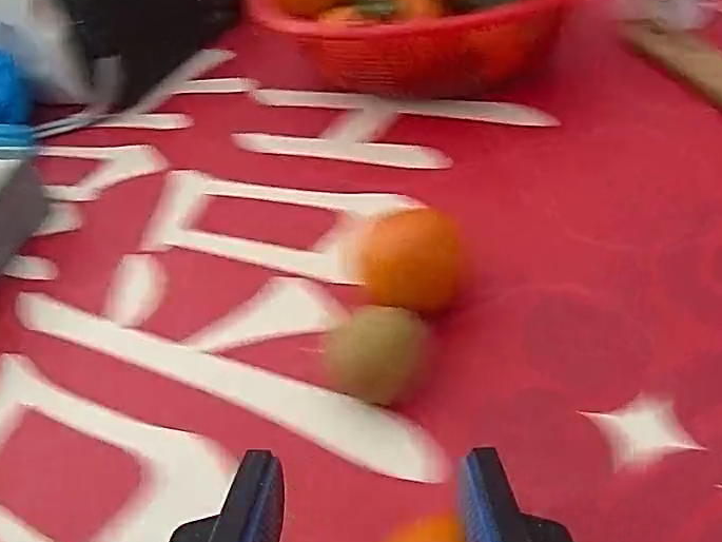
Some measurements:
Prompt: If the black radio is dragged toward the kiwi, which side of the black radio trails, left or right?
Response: left

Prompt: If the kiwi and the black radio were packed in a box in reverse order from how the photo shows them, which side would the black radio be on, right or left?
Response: right

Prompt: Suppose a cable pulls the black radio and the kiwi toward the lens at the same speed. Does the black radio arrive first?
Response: no

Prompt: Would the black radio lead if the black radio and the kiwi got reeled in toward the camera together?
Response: no

